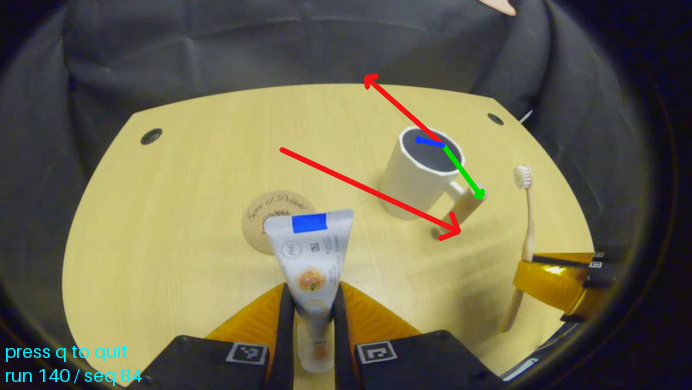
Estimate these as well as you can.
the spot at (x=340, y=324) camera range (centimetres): 9.4
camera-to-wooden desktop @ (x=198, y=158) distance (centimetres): 33.8
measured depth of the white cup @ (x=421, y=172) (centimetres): 23.2
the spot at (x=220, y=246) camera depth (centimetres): 24.5
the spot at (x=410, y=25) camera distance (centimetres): 47.7
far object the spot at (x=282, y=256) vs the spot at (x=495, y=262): spot at (x=495, y=262)
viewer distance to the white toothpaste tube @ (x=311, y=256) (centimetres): 10.0
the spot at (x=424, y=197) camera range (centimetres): 26.4
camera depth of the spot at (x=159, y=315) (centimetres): 16.4
